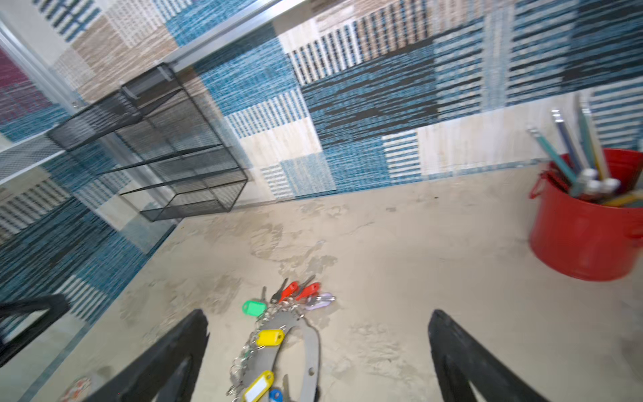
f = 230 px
To aim the arm at the yellow tag located at (x=271, y=337), jog it 0.071 meters left and 0.259 meters down.
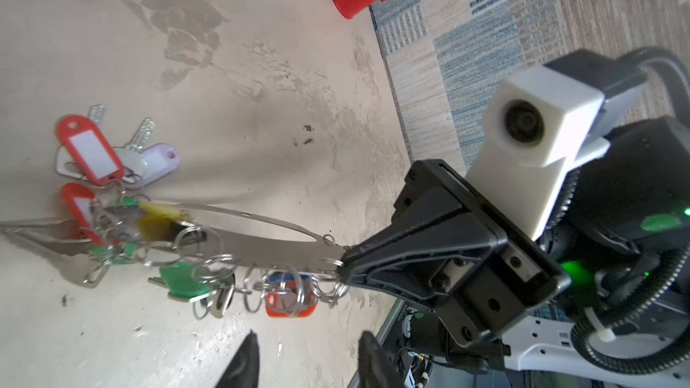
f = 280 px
To aim the arm at the red tag located at (x=82, y=138), jog it 0.151 meters left and 0.030 meters up.
